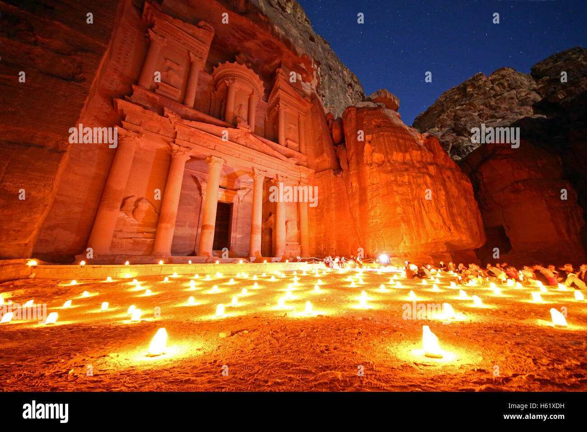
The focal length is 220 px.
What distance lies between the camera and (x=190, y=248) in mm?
16656

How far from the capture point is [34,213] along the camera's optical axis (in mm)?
7441

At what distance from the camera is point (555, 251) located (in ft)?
52.8

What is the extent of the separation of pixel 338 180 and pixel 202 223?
11681 millimetres

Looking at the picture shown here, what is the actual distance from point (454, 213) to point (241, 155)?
54.7 feet

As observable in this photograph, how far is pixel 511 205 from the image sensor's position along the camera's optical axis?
1805 cm

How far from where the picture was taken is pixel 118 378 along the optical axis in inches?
68.4

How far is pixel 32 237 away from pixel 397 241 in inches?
686

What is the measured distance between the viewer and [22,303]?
16.3ft

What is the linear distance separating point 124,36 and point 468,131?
33.2m

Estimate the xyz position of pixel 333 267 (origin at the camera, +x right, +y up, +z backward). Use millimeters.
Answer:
(2657, -3438, -14398)

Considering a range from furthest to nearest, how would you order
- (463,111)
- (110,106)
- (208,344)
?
(463,111), (110,106), (208,344)

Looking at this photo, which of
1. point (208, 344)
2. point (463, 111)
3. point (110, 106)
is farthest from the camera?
point (463, 111)

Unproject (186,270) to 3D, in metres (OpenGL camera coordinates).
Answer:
(-5.16, -2.63, -10.45)

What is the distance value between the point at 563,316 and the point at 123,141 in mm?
18596

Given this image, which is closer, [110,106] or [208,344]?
[208,344]

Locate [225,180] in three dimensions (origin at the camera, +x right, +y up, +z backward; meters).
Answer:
(-6.46, 3.33, -20.58)

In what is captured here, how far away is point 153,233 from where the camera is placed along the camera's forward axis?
13680mm

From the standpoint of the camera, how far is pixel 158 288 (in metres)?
6.91

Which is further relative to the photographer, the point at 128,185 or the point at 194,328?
the point at 128,185

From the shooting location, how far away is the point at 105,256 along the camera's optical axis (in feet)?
36.7

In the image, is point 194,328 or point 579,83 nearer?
point 194,328
